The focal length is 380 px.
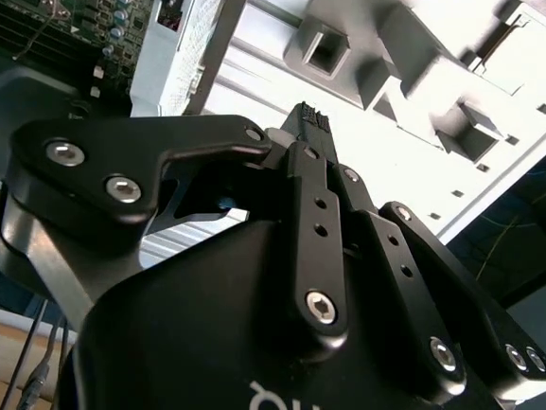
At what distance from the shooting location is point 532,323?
1.68 meters

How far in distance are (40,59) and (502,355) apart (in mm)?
401

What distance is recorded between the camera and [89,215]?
0.07 m

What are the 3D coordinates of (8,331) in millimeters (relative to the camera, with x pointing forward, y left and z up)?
(1152, 809, -389)

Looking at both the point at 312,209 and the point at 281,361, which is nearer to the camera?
the point at 281,361

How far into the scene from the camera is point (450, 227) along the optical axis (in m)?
0.46

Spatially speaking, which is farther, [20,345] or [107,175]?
[20,345]

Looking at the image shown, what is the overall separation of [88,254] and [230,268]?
0.03 m

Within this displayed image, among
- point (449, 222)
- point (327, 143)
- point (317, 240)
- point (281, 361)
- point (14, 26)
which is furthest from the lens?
point (449, 222)

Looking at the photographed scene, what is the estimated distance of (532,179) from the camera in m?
1.34

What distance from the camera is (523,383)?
3.31 inches

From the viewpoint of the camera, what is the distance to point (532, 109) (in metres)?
0.36

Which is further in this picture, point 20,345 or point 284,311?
point 20,345

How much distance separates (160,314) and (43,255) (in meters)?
0.03

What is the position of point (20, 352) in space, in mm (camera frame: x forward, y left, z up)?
(1133, 762, -445)

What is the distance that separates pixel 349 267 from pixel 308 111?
0.09 m

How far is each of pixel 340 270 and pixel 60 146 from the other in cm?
6.3

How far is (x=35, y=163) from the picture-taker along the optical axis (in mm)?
69

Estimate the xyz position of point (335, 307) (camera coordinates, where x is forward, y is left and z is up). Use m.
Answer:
(0.072, -0.012, -0.019)

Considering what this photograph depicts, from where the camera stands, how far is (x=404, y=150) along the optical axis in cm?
39.8

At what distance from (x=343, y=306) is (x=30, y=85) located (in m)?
0.37

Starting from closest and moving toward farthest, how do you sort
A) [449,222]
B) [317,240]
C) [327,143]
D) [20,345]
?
[317,240] < [327,143] < [449,222] < [20,345]

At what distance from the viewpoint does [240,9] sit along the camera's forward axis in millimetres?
303
